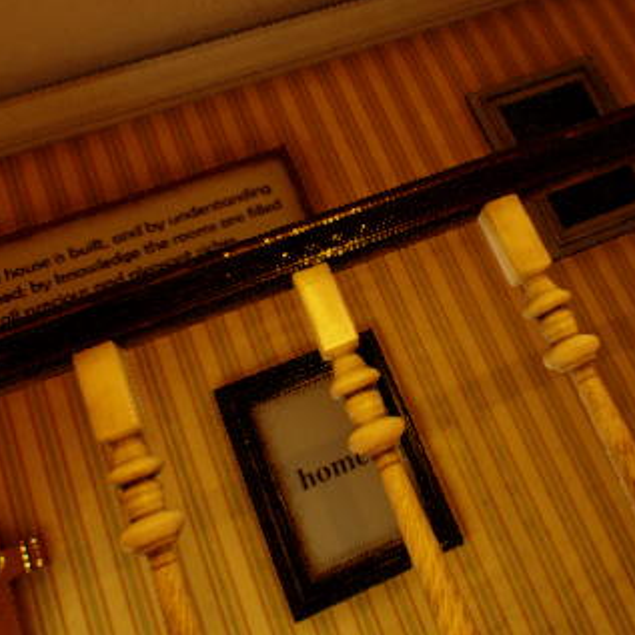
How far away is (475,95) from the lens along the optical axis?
3.29 m

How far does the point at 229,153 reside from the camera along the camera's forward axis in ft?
10.7

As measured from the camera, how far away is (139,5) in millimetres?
2961

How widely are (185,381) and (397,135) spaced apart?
1616 millimetres

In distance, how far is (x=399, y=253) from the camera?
3081 millimetres

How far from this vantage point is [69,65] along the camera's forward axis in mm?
3159

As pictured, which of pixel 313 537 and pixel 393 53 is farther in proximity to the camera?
pixel 393 53

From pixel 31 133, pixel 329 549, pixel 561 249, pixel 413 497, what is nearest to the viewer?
pixel 413 497

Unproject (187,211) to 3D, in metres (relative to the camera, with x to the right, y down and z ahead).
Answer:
(-0.59, -0.50, 3.06)

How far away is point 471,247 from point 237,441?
143 cm

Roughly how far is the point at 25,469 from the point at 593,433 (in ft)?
8.10

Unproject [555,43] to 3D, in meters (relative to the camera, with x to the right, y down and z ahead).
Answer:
(1.34, -1.54, 3.42)

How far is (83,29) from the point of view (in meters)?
2.99

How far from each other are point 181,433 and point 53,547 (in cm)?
65

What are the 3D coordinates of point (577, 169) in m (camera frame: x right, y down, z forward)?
(0.45, -0.26, 1.05)

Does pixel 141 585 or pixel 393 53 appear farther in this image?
pixel 393 53

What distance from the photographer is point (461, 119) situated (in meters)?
3.29

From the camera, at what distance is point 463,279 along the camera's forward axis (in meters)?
3.04

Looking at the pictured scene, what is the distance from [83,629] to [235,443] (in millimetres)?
900

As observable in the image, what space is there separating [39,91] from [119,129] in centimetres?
40

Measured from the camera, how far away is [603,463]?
9.10 feet

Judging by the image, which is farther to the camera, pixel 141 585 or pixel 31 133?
pixel 31 133

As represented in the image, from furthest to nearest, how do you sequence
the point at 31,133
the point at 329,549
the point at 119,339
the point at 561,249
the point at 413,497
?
1. the point at 31,133
2. the point at 561,249
3. the point at 329,549
4. the point at 119,339
5. the point at 413,497
